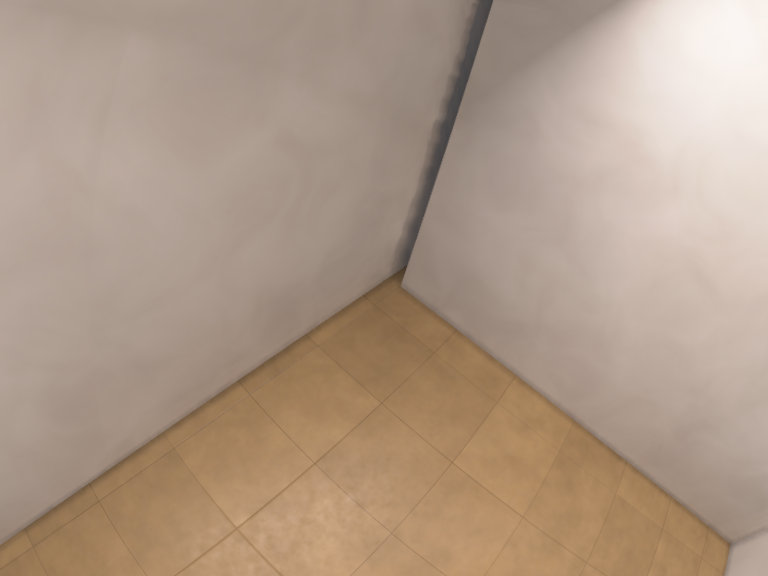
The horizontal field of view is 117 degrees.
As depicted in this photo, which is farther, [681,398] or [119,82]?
[681,398]

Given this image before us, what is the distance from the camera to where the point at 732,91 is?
0.756m

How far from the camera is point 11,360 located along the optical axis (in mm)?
639

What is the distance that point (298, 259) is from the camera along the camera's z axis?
1508 mm

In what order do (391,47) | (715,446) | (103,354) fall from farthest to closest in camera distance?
1. (715,446)
2. (391,47)
3. (103,354)

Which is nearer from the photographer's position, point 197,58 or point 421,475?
point 197,58

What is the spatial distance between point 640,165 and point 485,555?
5.656 ft

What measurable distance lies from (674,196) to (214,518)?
7.217ft

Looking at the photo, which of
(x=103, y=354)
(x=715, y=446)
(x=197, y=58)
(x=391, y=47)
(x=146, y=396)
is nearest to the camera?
(x=197, y=58)

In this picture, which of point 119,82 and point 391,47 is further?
point 391,47

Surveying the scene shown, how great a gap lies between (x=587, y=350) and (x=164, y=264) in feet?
6.005

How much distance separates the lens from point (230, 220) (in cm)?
108.7

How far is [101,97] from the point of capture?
1.808 ft

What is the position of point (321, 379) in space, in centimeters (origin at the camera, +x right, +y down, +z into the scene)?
(-30.8, 45.1, 179.2)

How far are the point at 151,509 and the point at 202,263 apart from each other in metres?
1.066

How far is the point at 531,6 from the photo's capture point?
1.093 meters

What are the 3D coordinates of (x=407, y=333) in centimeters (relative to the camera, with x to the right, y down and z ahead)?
(13.3, 25.7, 210.7)

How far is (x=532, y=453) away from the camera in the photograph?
170.4cm

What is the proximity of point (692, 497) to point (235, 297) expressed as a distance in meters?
2.716

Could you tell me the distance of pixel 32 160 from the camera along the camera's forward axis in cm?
49.4

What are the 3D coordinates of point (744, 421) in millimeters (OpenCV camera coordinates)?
(1752, 649, 1134)

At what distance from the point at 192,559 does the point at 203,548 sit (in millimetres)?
70

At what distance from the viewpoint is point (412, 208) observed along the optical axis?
205.0 centimetres
